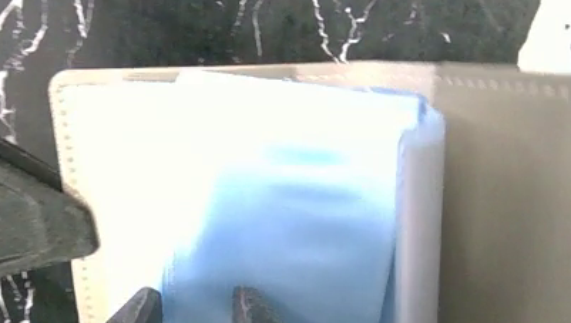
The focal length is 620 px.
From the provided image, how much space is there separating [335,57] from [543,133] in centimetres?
5.1

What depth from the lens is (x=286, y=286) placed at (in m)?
0.142

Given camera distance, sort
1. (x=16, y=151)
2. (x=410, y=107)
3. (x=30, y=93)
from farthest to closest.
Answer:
(x=30, y=93) → (x=16, y=151) → (x=410, y=107)

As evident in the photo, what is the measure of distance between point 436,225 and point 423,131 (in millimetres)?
22

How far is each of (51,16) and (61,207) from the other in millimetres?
86

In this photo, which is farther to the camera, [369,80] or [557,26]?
[369,80]

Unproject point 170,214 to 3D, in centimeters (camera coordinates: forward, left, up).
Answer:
(14.3, 2.7, -1.2)

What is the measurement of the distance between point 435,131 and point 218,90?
47mm

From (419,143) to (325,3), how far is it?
45 mm

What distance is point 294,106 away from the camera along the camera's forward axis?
135 mm

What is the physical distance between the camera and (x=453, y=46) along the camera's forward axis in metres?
0.143

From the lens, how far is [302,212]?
13.8 centimetres

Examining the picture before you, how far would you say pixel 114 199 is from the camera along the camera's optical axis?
0.145m

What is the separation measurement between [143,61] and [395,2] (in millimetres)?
78

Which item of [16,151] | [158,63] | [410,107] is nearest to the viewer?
[410,107]

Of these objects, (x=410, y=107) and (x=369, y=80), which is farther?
(x=369, y=80)

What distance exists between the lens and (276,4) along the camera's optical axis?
6.36 inches

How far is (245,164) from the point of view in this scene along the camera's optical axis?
5.39 inches

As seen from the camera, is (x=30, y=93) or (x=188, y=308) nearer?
(x=188, y=308)

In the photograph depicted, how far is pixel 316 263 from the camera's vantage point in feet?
0.459

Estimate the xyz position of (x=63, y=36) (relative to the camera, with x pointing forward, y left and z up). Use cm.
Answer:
(20.0, 7.2, 4.1)

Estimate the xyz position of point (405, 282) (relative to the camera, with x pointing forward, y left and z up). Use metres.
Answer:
(0.138, -0.026, -0.027)

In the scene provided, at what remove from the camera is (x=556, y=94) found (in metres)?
0.133
